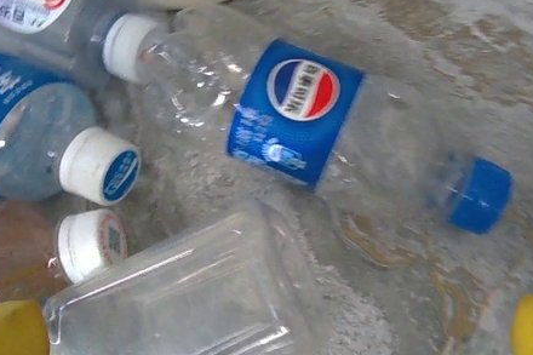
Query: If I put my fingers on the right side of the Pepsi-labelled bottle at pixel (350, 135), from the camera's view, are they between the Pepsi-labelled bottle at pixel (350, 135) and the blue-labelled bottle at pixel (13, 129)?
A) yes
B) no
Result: B
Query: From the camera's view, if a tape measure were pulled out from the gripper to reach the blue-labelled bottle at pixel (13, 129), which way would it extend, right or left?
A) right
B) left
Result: B
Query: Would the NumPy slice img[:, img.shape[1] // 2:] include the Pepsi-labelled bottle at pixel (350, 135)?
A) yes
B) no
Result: A
